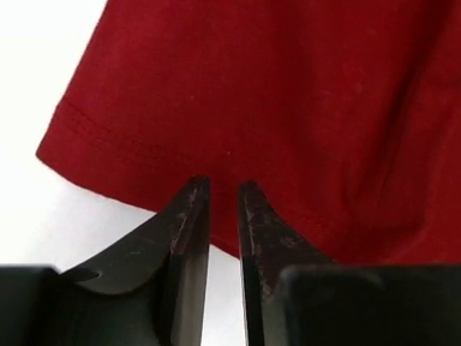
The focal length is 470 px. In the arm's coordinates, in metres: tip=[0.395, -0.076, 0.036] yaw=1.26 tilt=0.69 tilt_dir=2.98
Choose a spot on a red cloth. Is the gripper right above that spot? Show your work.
Red cloth: pixel (371, 29)
Going straight down, the gripper lands at: (232, 170)
Error right in the picture ≈ 0.046 m
Error up in the picture ≈ 0.049 m
Picture right, in the arm's axes = (cos(yaw), sin(yaw)) = (cos(1.26), sin(1.26)) = (0.306, 0.952)
Picture up, in the arm's axes = (-sin(yaw), cos(yaw)) = (-0.952, 0.306)
Move = error right × picture right + error up × picture up = 0.046 × (0.306, 0.952) + 0.049 × (-0.952, 0.306) = (-0.033, 0.059) m
Target = tip + move = (0.395, -0.076) + (-0.033, 0.059) = (0.362, -0.017) m
Distance to move = √((-0.033)² + 0.059²) = 0.068 m
Lined up (within 0.02 m)? 0.068 ≥ 0.02, so no
